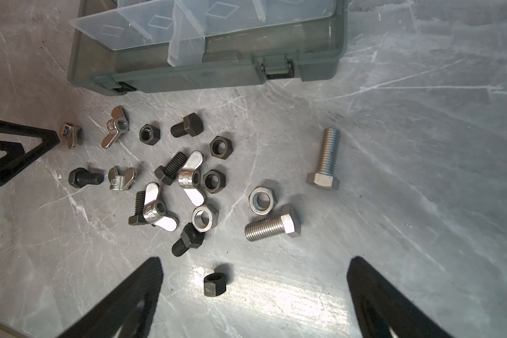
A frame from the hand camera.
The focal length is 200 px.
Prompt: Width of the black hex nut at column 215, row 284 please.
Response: approx. 2.1 centimetres

